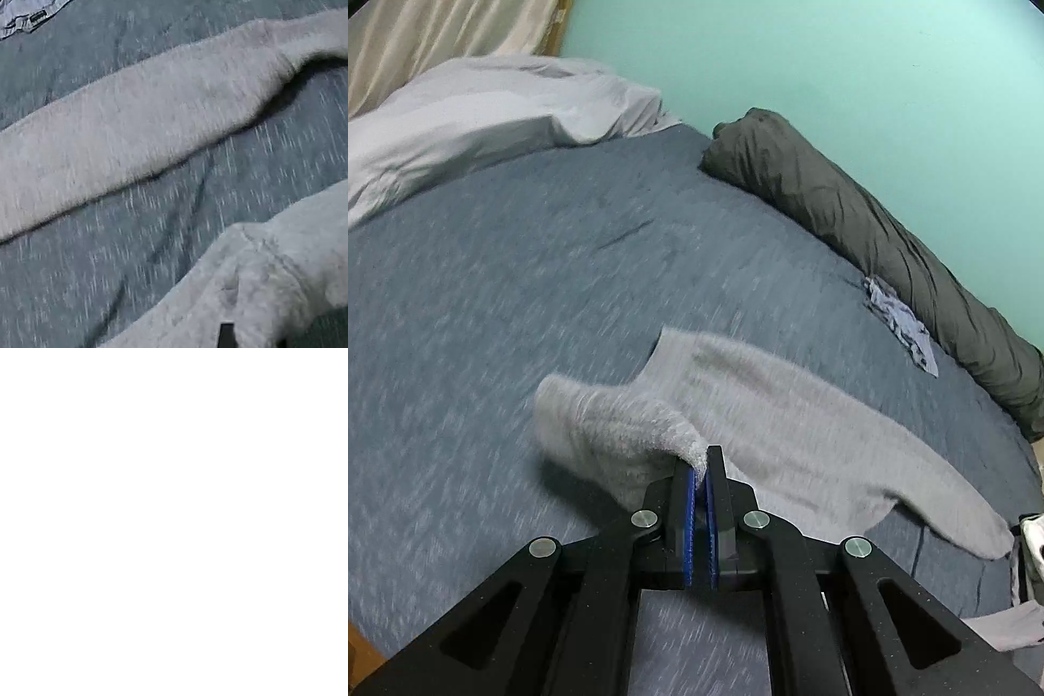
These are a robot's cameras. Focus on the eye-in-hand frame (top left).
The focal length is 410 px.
Question: How far is the grey trousers at x=64, y=148 located from the spot at pixel x=30, y=76 in cm? Round it. Digits only.
Answer: 25

Question: which one is more distant the spot at pixel x=30, y=76 or the small blue garment at x=37, y=1
Answer: small blue garment at x=37, y=1

Question: Give an estimate of the distance between the spot at pixel x=87, y=103 and the spot at pixel x=220, y=48. Report lengths in cm. Round it. Digits only.
Answer: 16

